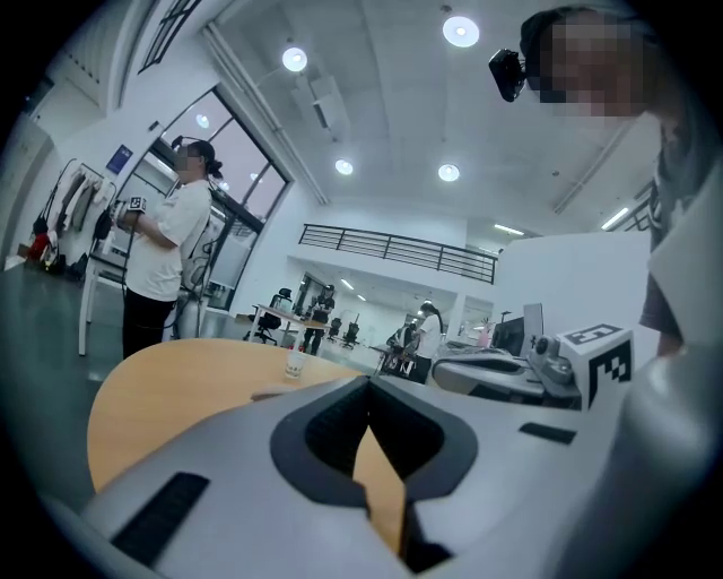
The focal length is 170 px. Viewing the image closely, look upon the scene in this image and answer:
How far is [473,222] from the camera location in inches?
182.09

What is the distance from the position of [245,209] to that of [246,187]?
60.0 cm

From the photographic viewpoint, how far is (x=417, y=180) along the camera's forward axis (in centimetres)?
425.3

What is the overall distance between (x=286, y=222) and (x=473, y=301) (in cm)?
566.6

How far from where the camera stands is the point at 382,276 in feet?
14.591

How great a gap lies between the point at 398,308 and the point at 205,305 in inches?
195.74

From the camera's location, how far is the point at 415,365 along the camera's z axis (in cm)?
218.5

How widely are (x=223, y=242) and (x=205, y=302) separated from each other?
3113 mm

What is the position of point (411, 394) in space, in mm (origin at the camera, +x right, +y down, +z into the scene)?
(26, 56, 82)

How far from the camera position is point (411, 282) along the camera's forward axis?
13.719 ft

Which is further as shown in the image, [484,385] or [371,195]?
[371,195]

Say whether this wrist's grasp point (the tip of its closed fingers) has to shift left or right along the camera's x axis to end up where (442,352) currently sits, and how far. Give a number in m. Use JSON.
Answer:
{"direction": "right", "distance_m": 0.631}

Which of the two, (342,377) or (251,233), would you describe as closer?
(342,377)

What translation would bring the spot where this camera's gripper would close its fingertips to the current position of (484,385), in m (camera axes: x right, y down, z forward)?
(0.095, 0.028, 0.008)

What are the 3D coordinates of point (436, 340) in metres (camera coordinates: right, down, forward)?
(1.004, 0.699, 2.218)

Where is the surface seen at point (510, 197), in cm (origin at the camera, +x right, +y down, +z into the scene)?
(403.4, -258.8, 351.9)

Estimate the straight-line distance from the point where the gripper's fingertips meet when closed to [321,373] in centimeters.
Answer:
70.3

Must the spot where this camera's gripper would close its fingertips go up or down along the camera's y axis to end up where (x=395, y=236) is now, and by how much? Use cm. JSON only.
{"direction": "up", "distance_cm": 154.1}

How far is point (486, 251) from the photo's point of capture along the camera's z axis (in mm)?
4415

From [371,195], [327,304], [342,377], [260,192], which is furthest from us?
[371,195]

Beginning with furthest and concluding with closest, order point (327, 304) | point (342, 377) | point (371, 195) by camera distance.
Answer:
point (371, 195) → point (327, 304) → point (342, 377)

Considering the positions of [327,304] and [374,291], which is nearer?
[327,304]

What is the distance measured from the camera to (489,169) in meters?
3.194

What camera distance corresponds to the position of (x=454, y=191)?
411.4cm

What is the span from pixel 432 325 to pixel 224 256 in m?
4.870

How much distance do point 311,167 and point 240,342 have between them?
5.652 metres

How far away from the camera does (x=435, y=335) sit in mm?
2249
